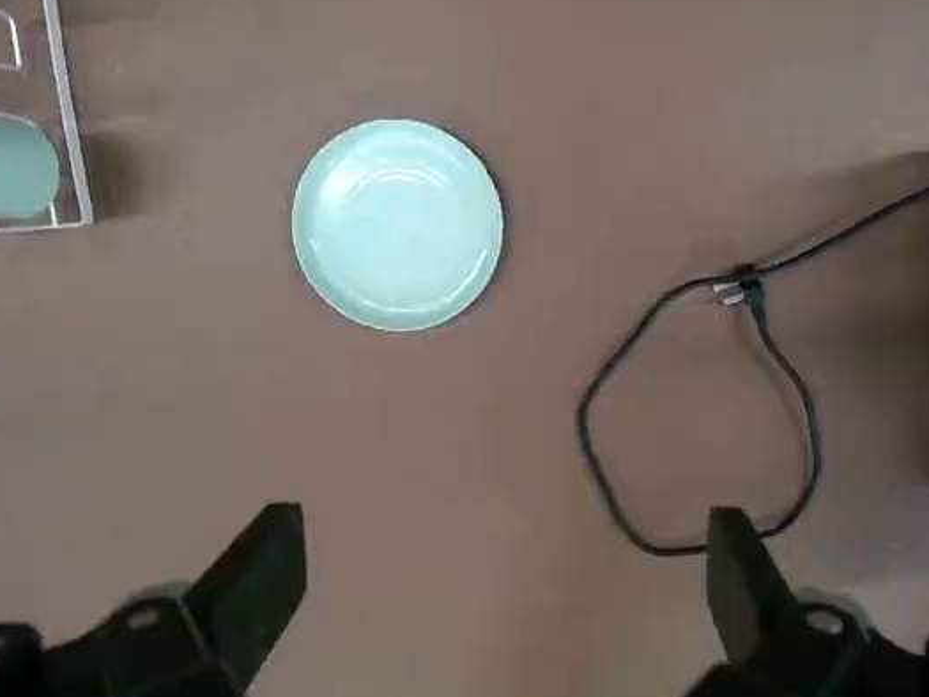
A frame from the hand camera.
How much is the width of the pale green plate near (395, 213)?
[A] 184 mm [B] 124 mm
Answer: A
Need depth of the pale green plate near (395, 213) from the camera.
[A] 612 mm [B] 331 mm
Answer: A
